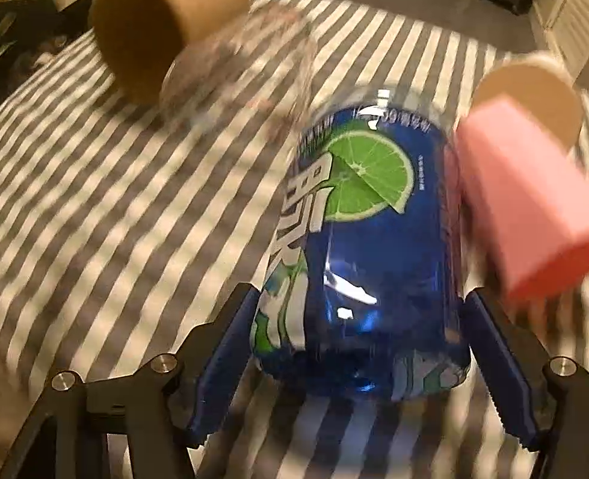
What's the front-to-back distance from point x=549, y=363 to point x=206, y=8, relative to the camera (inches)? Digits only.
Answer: 4.7
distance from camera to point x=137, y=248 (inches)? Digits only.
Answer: 6.6
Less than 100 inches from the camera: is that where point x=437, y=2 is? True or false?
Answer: True
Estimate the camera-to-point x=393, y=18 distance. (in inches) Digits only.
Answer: 12.0
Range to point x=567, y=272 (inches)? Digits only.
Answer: 5.2
